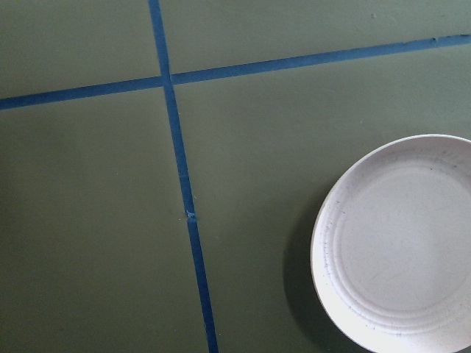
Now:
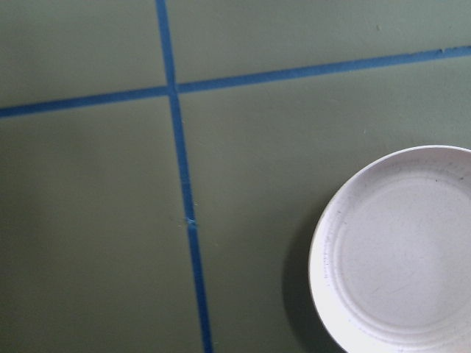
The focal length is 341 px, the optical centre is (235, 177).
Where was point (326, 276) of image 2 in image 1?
[326, 266]
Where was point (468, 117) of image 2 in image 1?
[460, 105]
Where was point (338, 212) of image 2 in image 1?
[337, 202]
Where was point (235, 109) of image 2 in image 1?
[233, 101]
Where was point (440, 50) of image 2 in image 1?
[433, 39]
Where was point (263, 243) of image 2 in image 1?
[263, 234]
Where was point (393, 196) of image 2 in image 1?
[390, 185]
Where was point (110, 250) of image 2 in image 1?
[108, 247]
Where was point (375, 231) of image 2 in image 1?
[373, 219]
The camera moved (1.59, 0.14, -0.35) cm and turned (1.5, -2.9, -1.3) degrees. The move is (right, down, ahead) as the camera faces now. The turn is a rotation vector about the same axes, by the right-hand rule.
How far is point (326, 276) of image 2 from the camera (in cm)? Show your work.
Match in image 1: (326, 266)
Lens distortion: small
Without the rotation = (326, 266) rotated by (-1.5, 2.9, 1.3) degrees = (343, 279)
Parallax in x = 343 - 326 = 17 px
Pixels from centre = 343 - 235 = 108 px
Depth = (focal length × move right - pixels from centre × move ahead) / parallax = (341 × 1.59 - 108 × (-0.35)) / 17 = (542.19 - (-37.8)) / 17 = 579.99 / 17 = 34.1 cm
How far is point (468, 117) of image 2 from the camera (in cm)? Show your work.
Match in image 1: (460, 105)
Lens distortion: small
Without the rotation = (460, 105) rotated by (-1.5, 2.9, 1.3) degrees = (486, 117)
Parallax in x = 486 - 468 = 18 px
Pixels from centre = 486 - 235 = 251 px
Depth = (focal length × move right - pixels from centre × move ahead) / parallax = (341 × 1.59 - 251 × (-0.35)) / 18 = (542.19 - (-87.85)) / 18 = 630.04 / 18 = 35.0 cm
